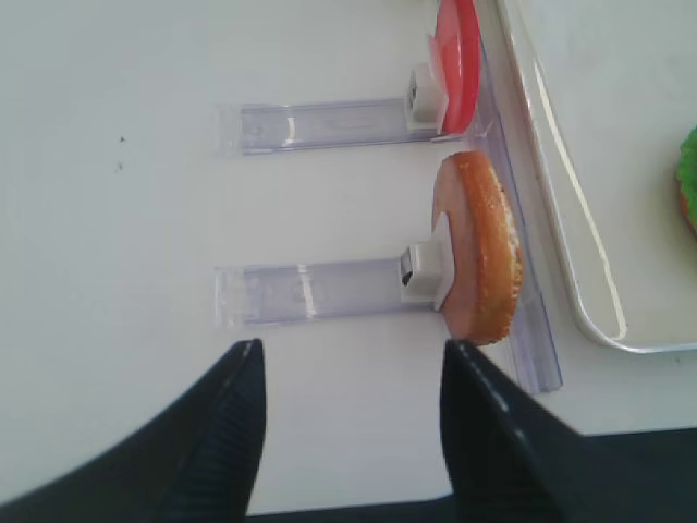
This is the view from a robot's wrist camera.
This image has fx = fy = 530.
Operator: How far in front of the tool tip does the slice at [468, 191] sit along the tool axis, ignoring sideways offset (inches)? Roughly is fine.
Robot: 5 inches from the fingertips.
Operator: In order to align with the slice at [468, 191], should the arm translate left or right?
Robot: Right!
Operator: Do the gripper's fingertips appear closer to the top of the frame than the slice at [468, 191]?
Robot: No.
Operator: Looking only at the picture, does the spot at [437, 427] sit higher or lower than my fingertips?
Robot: The spot at [437, 427] is lower in the picture.
